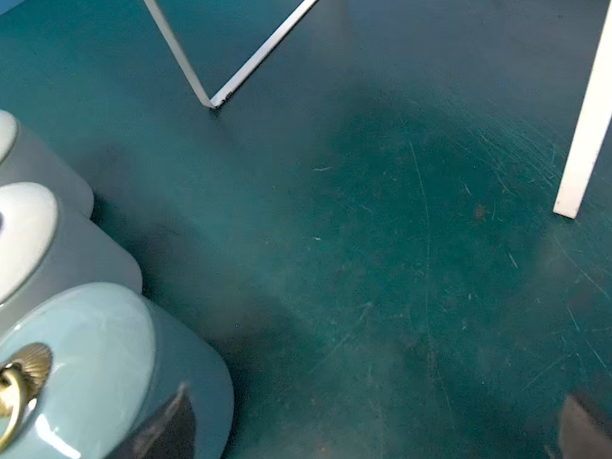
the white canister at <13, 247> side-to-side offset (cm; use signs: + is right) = -16.4
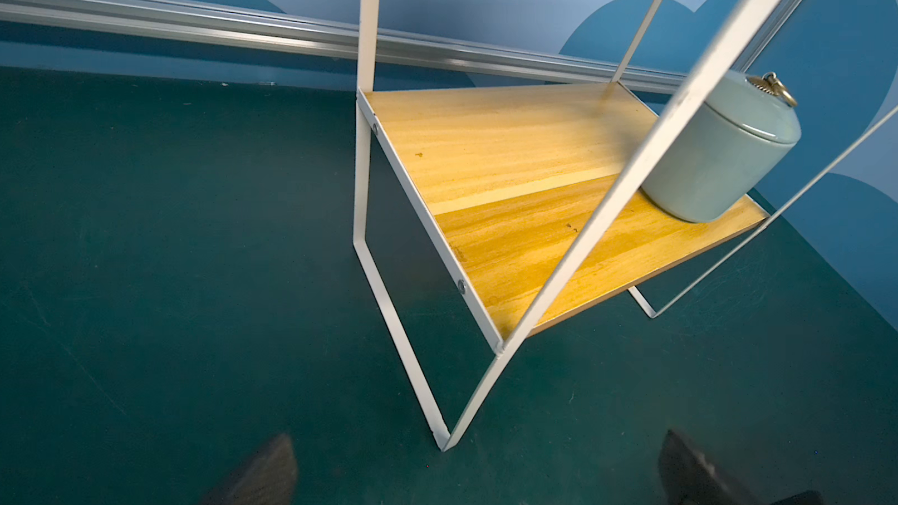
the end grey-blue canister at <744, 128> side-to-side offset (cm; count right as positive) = 15.6
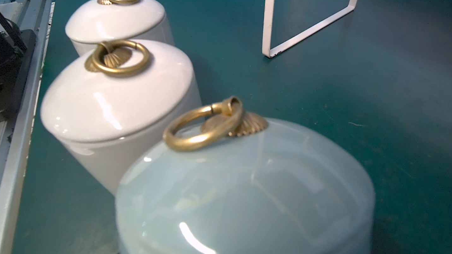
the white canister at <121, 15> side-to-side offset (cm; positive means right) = -8.9
